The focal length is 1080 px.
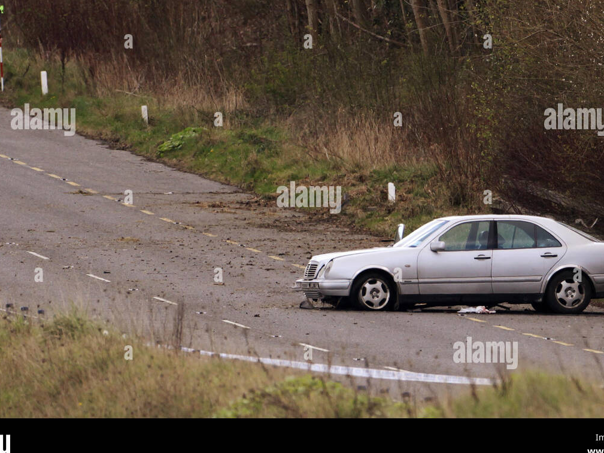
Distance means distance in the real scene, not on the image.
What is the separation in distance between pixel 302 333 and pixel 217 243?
23.2 ft

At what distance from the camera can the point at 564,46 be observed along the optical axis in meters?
17.7

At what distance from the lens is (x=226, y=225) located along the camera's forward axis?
21885 millimetres

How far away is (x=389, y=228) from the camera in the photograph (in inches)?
840

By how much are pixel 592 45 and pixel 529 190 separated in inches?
150

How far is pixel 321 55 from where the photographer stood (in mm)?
31275

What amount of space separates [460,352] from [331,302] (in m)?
3.64

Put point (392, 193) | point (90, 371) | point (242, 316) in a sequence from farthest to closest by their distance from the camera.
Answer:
point (392, 193) → point (242, 316) → point (90, 371)

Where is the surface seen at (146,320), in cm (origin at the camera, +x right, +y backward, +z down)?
(-195, -1351, 118)

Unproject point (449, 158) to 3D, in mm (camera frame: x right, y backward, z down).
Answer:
(3055, -22308, -1403)

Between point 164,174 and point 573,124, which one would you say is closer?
point 573,124

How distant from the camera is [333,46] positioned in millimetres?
31070

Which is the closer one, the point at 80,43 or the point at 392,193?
the point at 392,193

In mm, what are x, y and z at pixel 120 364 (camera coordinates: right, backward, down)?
(-1715, -10192, 1302)

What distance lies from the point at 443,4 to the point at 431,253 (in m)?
15.1

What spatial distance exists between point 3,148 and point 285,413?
2188 cm

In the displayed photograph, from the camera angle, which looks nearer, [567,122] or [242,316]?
[242,316]

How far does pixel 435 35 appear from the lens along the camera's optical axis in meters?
29.2

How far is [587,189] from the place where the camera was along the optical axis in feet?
58.7

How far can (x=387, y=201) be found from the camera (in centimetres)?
2255

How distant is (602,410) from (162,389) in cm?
368

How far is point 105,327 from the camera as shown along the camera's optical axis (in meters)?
11.7

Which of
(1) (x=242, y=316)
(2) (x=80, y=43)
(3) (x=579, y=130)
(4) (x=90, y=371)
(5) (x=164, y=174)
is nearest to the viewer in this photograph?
(4) (x=90, y=371)
